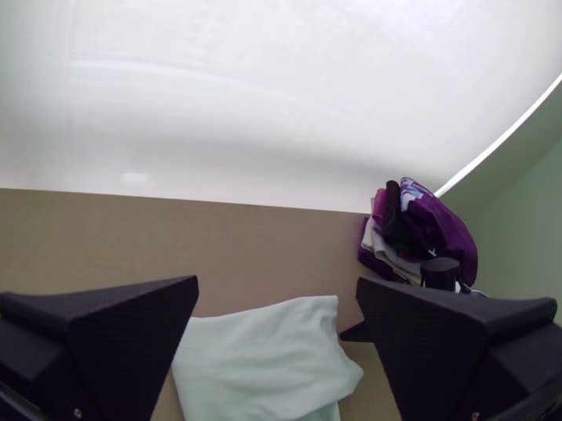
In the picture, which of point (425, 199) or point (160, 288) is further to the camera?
point (425, 199)

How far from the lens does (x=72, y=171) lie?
16.08 inches

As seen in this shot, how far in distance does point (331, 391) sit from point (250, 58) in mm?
565

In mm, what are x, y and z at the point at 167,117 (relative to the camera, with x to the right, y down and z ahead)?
(-192, -159, 410)

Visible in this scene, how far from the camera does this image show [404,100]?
529mm

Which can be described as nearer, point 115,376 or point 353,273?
point 115,376

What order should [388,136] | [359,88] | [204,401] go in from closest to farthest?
[204,401], [359,88], [388,136]

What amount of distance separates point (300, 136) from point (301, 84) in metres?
0.133

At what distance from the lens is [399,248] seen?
0.581m

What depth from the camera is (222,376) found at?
0.343 m

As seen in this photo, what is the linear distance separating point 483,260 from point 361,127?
160.6cm

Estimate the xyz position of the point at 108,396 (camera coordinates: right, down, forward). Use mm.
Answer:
(-42, 46, 44)

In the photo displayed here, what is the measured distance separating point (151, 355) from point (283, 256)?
473 mm

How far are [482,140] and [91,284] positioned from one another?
1175mm

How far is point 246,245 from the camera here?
0.506 m

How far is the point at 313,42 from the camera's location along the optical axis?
36.7cm

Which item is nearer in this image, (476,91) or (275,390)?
(275,390)

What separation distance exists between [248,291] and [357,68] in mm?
447

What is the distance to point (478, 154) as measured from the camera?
2.763 ft

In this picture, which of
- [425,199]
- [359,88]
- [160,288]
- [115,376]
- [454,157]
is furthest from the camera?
[454,157]

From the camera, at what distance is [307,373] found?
40.1 centimetres

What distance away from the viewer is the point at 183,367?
324mm

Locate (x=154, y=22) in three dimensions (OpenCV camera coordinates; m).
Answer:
(-0.165, -0.252, 0.264)
